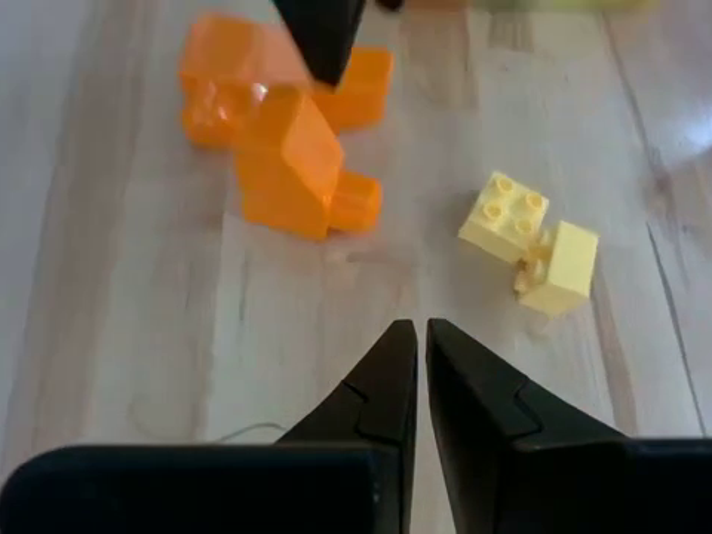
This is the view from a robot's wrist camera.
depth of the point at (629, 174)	264 mm
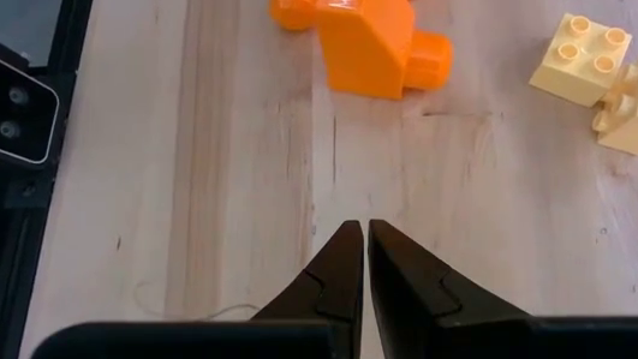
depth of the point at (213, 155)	206 mm
